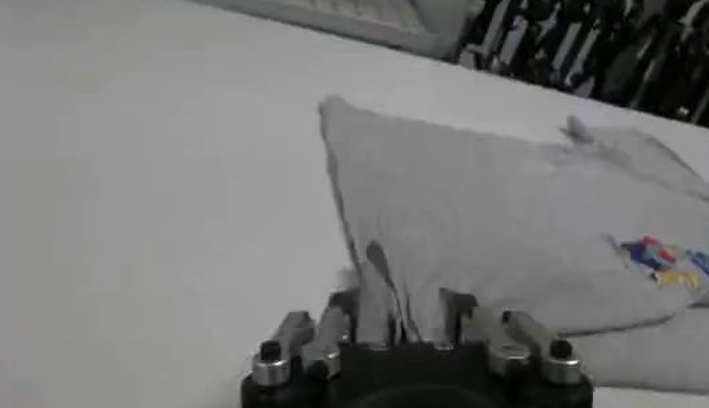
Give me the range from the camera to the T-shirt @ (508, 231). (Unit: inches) Approximately 14.7 in.
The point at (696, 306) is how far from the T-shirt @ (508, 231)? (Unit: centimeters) Approximately 16.2 cm.
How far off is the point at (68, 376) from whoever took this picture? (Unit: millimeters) Approximately 209 mm.
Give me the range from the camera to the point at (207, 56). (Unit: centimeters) Approximately 50.7 cm.
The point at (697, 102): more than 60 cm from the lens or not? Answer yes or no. Yes.
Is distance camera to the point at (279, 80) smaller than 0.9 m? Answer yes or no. Yes.
